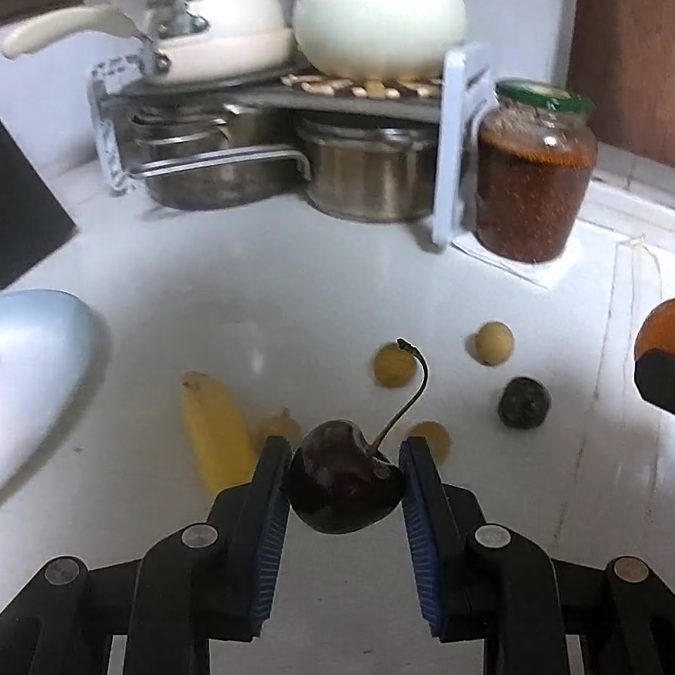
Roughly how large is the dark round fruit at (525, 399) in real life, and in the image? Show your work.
Real span ≈ 2.9 cm
Edge pixels: (516, 429), (533, 378)
Span in pixels = √((533 − 516)² + (429 − 378)²) = 54 px
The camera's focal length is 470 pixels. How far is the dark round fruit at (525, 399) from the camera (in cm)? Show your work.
Depth = focal length × real span ÷ span in pixels = 470 × 2.9 ÷ 54 = 25.2 cm
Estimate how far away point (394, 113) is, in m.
0.323
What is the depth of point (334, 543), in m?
0.199
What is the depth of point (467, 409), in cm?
26.1
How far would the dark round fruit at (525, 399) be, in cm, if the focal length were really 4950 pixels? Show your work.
Depth = focal length × real span ÷ span in pixels = 4950 × 2.9 ÷ 54 = 265.8 cm
